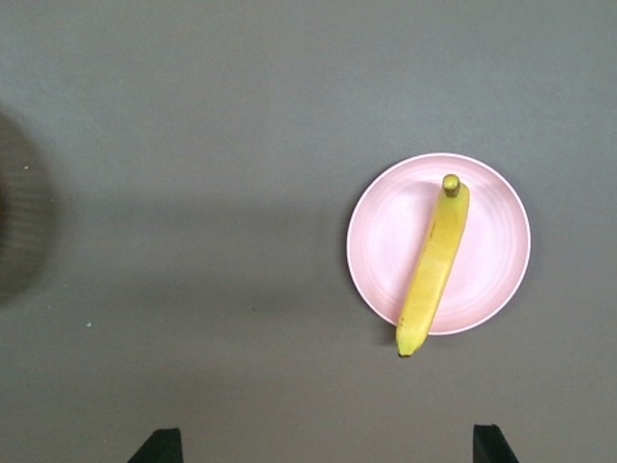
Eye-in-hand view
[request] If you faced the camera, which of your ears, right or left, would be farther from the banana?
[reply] right
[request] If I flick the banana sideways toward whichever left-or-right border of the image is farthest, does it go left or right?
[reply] left
